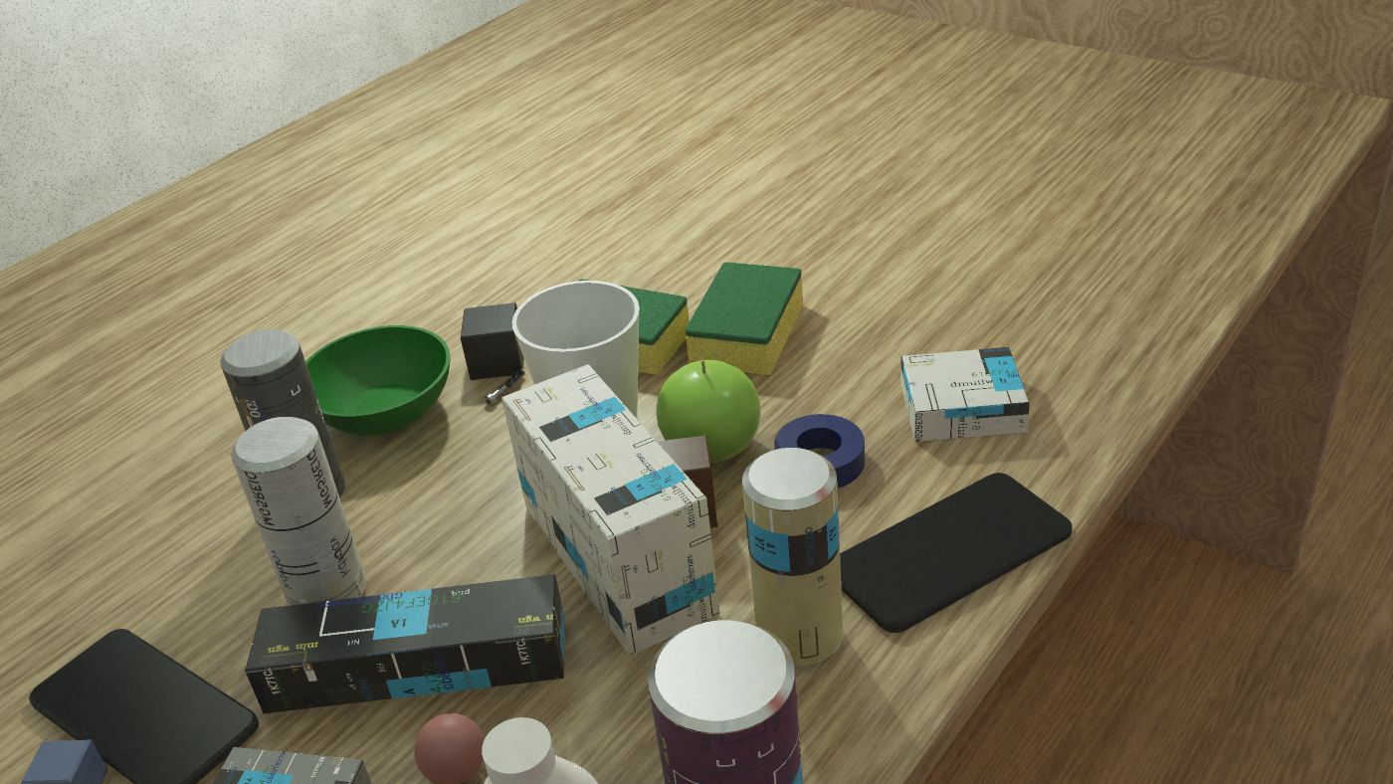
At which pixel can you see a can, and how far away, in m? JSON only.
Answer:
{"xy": [795, 551], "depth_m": 0.751}

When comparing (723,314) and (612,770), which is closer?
(612,770)

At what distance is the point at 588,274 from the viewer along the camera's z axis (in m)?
1.204

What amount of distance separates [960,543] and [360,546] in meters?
0.412

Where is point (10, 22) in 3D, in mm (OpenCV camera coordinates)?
(-638, -344, 1249)

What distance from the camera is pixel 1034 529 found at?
34.52 inches

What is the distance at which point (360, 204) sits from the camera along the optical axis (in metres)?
1.355

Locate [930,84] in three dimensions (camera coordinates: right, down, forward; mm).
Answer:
(254, -334, 1458)

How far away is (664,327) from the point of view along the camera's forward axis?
1.062 meters

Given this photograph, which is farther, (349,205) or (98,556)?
(349,205)

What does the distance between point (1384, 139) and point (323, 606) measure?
112.9cm

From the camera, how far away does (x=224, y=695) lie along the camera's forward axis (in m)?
0.826

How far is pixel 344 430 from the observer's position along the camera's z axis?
1012 mm

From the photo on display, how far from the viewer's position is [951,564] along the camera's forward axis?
2.816ft

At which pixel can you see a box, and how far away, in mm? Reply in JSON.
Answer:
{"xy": [963, 394], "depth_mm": 967}

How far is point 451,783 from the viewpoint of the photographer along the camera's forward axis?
75.0 cm

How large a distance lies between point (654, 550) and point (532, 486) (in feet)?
0.471

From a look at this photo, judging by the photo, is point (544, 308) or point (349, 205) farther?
point (349, 205)

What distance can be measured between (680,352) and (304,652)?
1.340ft
